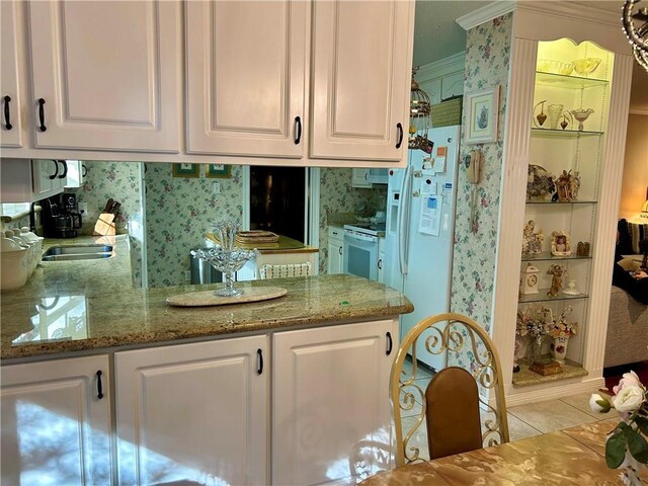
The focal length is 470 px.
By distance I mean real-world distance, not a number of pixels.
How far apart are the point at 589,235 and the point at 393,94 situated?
2138 millimetres

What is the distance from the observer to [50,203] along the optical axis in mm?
3766

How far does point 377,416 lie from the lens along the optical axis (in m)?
2.03

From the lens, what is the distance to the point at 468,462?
120 cm

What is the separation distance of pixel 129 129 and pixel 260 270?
77.8 inches

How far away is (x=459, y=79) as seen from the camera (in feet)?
12.5

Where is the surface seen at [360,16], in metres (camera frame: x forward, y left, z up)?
(1.88, -0.15, 0.90)

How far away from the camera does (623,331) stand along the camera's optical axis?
3643 mm

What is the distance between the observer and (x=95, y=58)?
155 centimetres

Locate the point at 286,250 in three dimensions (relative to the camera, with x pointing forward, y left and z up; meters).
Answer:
(3.54, 0.28, -0.06)

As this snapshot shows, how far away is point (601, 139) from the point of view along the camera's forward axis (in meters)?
3.21

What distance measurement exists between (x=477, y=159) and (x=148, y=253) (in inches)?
143

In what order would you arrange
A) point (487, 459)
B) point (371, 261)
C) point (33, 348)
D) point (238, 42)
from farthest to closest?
point (371, 261) → point (238, 42) → point (33, 348) → point (487, 459)

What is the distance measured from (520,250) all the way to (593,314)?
0.85 meters

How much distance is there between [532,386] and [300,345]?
210cm

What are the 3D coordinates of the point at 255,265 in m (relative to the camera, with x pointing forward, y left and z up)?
(3.54, 0.51, -0.17)

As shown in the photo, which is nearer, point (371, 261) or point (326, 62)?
point (326, 62)

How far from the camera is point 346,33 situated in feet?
6.13

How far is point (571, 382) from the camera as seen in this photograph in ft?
10.9

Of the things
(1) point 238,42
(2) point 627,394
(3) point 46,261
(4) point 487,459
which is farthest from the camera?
(3) point 46,261

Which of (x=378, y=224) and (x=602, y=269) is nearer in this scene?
(x=602, y=269)

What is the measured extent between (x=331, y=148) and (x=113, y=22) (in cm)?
87

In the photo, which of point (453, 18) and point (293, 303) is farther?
point (453, 18)
